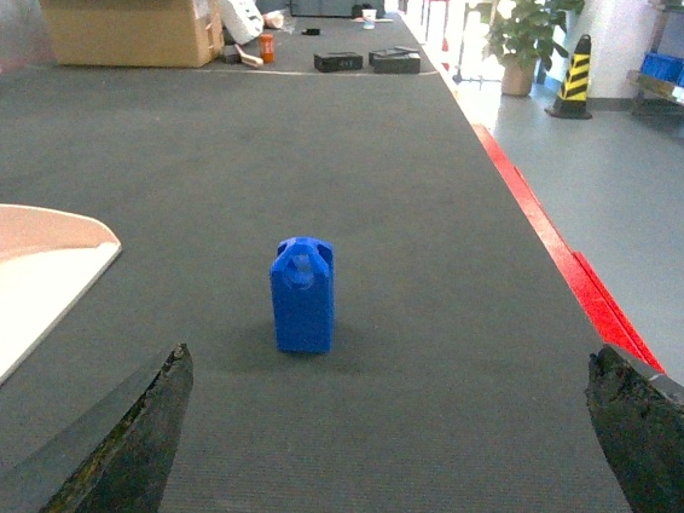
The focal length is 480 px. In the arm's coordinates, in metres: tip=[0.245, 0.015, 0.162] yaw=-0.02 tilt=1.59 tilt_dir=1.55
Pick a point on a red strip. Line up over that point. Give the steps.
Red strip: pixel (612, 323)
Spot straight below the gripper: below the image
Error right in the image ~ 0.238 m
Error up in the image ~ 0.273 m
Image right, in the arm's axes = (cos(yaw), sin(yaw)) = (cos(-0.02), sin(-0.02)) = (1.000, -0.020)
Image up, in the arm's axes = (-sin(yaw), cos(yaw)) = (0.020, 1.000)
Move = error right * image right + error up * image up = 0.238 * (1.000, -0.020) + 0.273 * (0.020, 1.000) = (0.243, 0.268) m
Target = tip + move = (0.245, 0.015) + (0.243, 0.268) = (0.488, 0.283) m
Length of the move = sqrt(0.243**2 + 0.268**2) = 0.362 m
Already lined up (within 0.02 m)? 0.362 >= 0.02, so no
